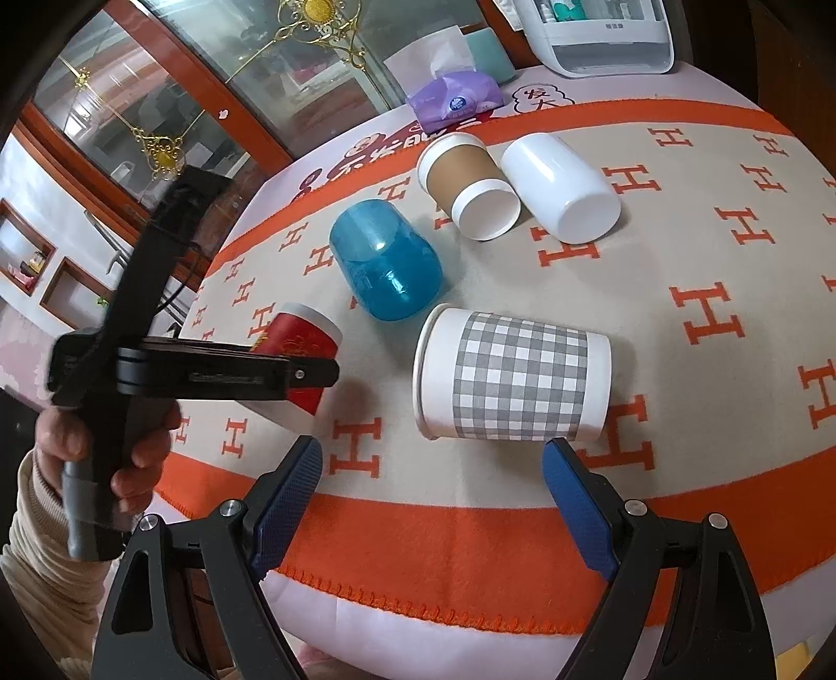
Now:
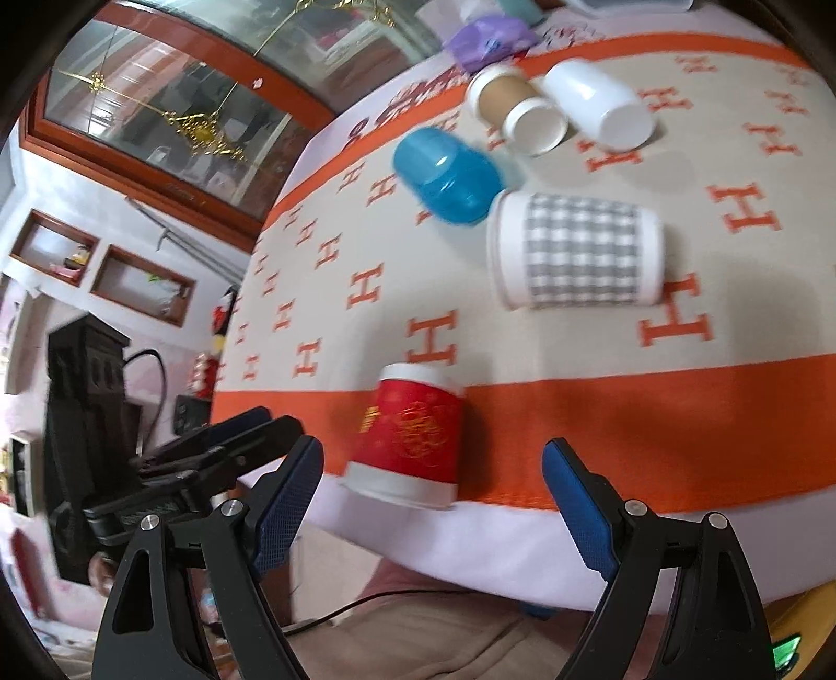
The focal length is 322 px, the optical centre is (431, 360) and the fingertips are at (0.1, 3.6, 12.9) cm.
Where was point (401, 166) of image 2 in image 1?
[339, 241]
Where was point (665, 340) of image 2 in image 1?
[604, 471]
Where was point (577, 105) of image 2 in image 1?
[535, 190]
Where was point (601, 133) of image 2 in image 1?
[558, 226]
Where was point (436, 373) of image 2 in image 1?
[358, 484]
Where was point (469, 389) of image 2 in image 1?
[391, 506]
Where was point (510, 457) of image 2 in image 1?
[431, 578]
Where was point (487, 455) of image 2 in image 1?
[409, 572]
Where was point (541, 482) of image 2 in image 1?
[463, 603]
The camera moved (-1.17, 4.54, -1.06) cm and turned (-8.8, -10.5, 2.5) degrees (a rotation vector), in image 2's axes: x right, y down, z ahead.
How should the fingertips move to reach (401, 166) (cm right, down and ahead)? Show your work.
In image 1: (339, 241)
Lens distortion: too large to triangulate
Estimated depth ≈ 26.5 cm
Right of the camera ≈ -2.9 cm
Down from the camera ≈ -18.4 cm
From the fingertips = (right, down, depth) - fingertips = (-2.9, -18.4, 26.5) - (0.1, 3.6, 12.9) = (-3.0, -22.0, 13.6) cm
Between the fingers? no
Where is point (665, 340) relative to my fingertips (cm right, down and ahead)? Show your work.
In image 1: (604, 471)
Lens distortion: too large to triangulate
Estimated depth ≈ 14.9 cm
Right of the camera ≈ 13.5 cm
Down from the camera ≈ -1.1 cm
From the fingertips = (right, down, depth) - fingertips = (13.5, -1.1, 14.9) - (0.1, 3.6, 12.9) = (13.4, -4.7, 2.0) cm
Between the fingers? no
